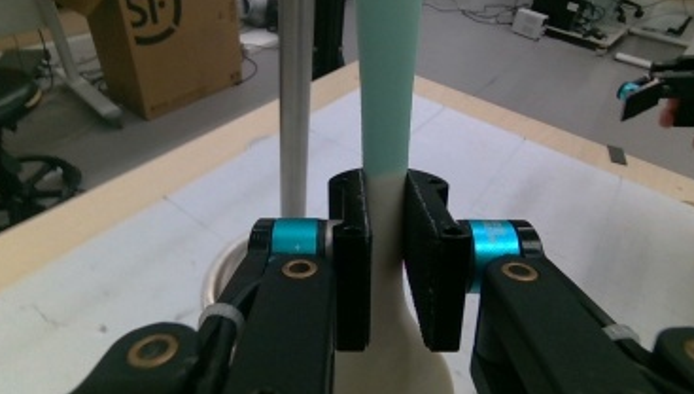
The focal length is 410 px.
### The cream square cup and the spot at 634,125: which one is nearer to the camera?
This photo doesn't show any cream square cup.

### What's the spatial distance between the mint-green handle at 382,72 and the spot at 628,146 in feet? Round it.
approximately 7 ft

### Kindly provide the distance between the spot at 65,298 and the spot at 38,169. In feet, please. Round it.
approximately 4 ft

